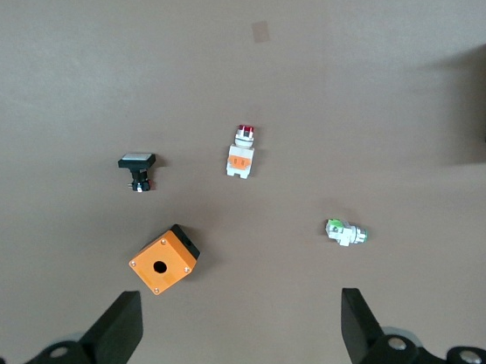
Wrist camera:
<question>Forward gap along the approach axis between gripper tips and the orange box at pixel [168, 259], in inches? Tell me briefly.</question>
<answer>Still 14.2 inches.</answer>
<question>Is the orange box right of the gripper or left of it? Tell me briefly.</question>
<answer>Looks like left.</answer>
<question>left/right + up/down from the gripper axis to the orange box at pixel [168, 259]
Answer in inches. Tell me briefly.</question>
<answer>It's 5.6 inches to the left and 4.4 inches down.</answer>
